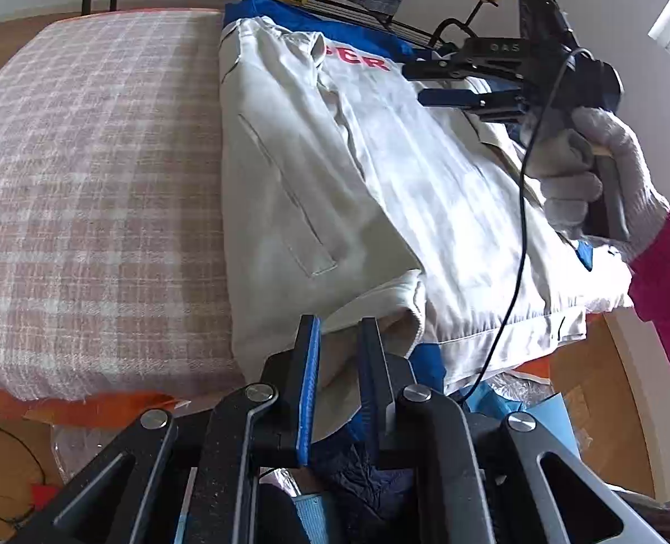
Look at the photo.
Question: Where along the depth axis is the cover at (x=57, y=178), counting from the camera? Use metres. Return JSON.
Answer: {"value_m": 0.223}

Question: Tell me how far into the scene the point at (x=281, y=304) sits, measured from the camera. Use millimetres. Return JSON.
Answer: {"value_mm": 205}

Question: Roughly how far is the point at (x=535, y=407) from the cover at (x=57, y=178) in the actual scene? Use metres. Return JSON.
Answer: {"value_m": 0.888}

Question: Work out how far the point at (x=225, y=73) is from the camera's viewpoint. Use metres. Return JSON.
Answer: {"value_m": 0.332}

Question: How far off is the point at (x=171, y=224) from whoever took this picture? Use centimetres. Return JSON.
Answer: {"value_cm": 24.1}

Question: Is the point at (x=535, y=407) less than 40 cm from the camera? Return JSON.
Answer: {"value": false}

